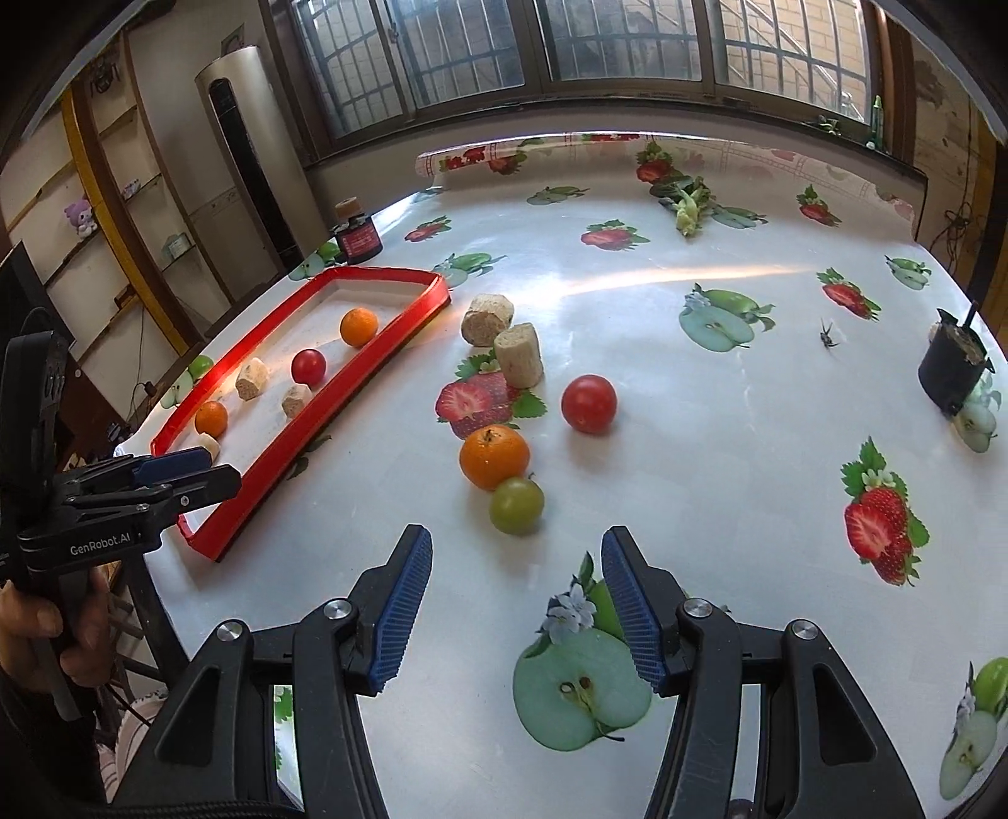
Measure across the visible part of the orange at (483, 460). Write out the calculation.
Physical size ≈ 3.5 cm
Opposite edges: (462, 471), (524, 440)
Size in pixels = √((524 − 462)² + (471 − 440)²) = 69 px
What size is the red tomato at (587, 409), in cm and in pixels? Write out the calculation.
Physical size ≈ 3.2 cm
Opposite edges: (580, 431), (598, 376)
Size in pixels = √((598 − 580)² + (431 − 376)²) = 58 px
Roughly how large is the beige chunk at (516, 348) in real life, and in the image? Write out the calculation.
Physical size ≈ 3.9 cm
Opposite edges: (512, 327), (525, 387)
Size in pixels = √((525 − 512)² + (387 − 327)²) = 61 px
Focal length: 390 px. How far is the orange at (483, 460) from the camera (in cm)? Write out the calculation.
Depth = focal length × physical size ÷ size in pixels = 390 × 3.5 ÷ 69 = 19.8 cm
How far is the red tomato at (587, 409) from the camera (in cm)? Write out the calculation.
Depth = focal length × physical size ÷ size in pixels = 390 × 3.2 ÷ 58 = 21.5 cm
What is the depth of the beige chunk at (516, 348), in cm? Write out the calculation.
Depth = focal length × physical size ÷ size in pixels = 390 × 3.9 ÷ 61 = 24.9 cm
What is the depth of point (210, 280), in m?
1.49
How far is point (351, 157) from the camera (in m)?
1.47
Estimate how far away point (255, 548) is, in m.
0.21
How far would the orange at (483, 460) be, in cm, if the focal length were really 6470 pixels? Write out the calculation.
Depth = focal length × physical size ÷ size in pixels = 6470 × 3.5 ÷ 69 = 328.2 cm
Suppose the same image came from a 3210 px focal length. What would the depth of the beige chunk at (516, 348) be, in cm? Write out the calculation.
Depth = focal length × physical size ÷ size in pixels = 3210 × 3.9 ÷ 61 = 205.2 cm
